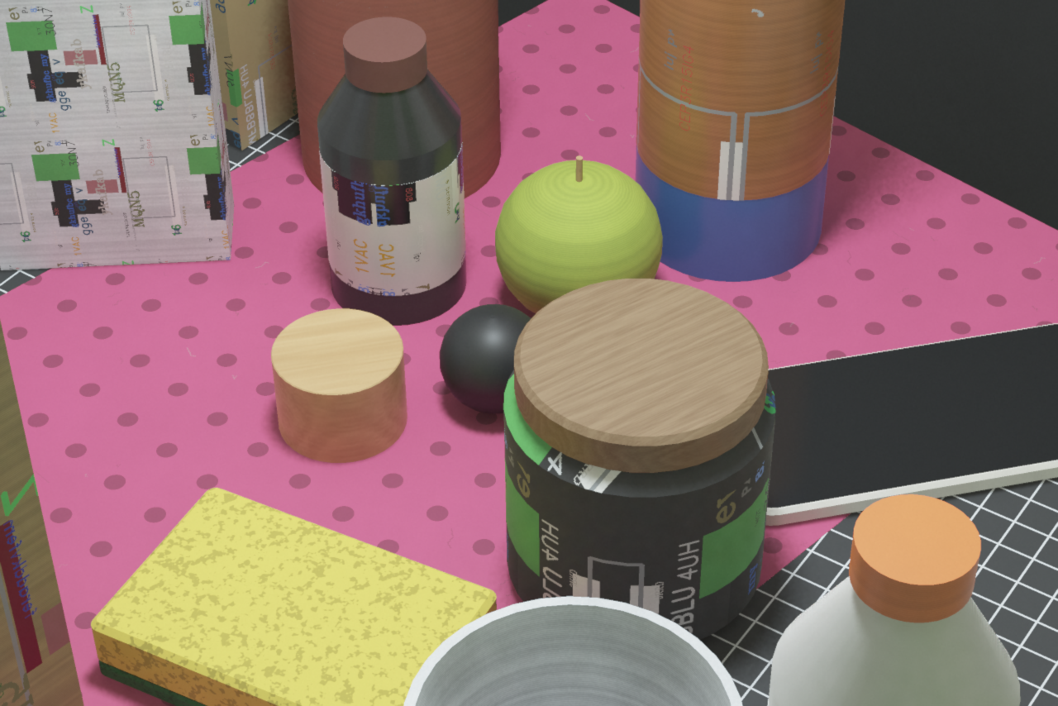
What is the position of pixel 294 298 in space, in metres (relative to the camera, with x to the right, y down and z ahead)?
(-0.092, -0.021, 0.848)

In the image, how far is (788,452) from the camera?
76.8 centimetres

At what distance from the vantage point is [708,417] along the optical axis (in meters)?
0.653

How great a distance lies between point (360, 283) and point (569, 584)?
0.185 m

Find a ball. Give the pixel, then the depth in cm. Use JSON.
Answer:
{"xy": [481, 355], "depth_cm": 77.0}

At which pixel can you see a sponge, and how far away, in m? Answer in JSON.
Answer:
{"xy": [277, 613], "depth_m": 0.690}

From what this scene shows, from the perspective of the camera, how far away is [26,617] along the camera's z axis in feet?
2.012

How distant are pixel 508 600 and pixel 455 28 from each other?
0.239 m

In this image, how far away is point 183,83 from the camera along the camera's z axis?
81.0 cm

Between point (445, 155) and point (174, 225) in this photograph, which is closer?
point (445, 155)

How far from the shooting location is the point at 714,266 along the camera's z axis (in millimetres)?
850

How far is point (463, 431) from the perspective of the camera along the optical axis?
31.09 inches

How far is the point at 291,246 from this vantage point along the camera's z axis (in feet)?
2.865

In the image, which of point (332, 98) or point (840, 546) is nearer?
point (840, 546)

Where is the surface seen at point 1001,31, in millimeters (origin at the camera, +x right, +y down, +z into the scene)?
(240, -163, 1101)

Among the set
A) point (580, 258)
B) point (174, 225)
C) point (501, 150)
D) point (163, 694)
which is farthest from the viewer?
point (501, 150)

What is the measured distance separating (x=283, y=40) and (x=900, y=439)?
320 millimetres

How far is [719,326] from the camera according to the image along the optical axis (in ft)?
2.247

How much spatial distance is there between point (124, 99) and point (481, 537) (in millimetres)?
218
